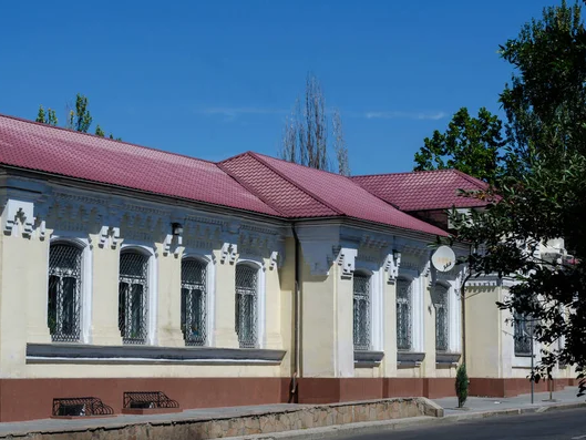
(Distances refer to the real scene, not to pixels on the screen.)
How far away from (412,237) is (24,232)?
45.0 ft

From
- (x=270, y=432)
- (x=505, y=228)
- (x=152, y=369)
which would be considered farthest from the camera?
(x=152, y=369)

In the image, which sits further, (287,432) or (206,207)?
(206,207)

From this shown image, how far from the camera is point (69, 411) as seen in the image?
934 inches

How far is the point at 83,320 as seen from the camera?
2466 cm

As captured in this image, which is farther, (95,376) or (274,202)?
(274,202)

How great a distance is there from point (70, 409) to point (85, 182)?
459cm

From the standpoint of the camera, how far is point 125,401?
25331 mm

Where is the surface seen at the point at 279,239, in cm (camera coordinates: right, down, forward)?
(-35, 52, 3099)

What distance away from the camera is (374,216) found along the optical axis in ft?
106

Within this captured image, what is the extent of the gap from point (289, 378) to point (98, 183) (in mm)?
8809

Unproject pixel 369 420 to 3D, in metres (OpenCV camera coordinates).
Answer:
(1.58, 4.15, 24.43)

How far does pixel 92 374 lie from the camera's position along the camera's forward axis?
24.5m

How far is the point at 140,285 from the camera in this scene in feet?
86.7

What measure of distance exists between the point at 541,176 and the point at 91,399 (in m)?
15.6

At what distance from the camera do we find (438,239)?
11.6 m

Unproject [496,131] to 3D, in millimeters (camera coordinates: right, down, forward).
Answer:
(9395, -4085, 54390)

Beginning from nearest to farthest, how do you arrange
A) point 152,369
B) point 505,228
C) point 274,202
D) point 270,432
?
point 505,228 → point 270,432 → point 152,369 → point 274,202

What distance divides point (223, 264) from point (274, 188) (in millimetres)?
4528

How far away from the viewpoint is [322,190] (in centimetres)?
3381

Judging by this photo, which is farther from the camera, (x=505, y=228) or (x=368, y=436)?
(x=368, y=436)

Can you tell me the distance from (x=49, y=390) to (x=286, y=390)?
8757 mm

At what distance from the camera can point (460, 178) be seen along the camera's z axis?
39.1m
